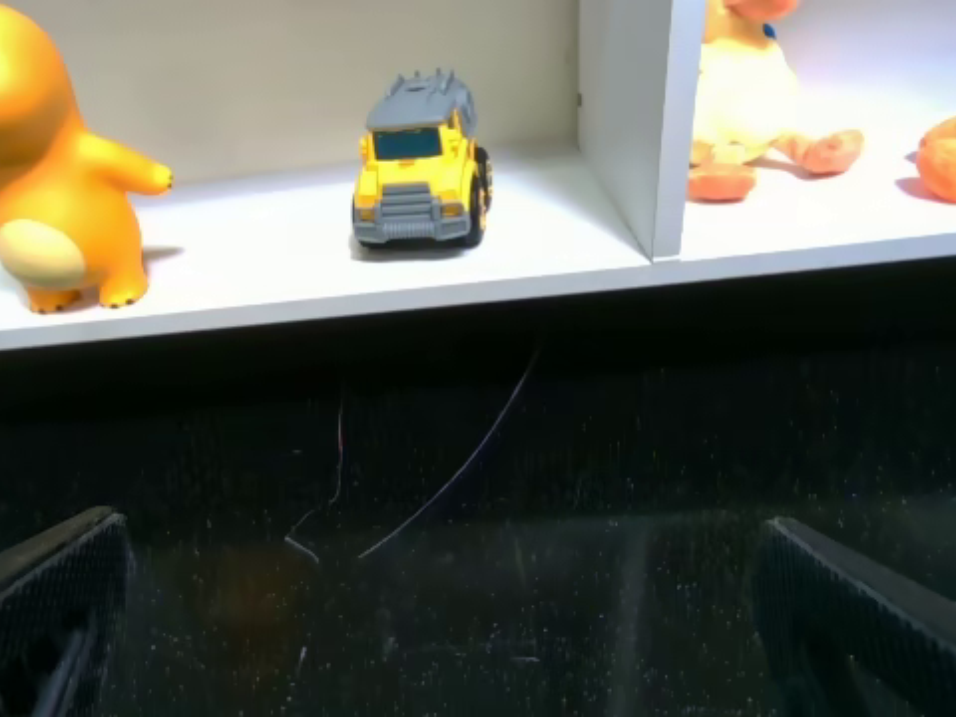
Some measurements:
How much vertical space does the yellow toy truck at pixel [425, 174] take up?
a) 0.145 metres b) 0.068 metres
b
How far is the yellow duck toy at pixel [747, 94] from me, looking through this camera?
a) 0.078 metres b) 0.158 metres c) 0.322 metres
c
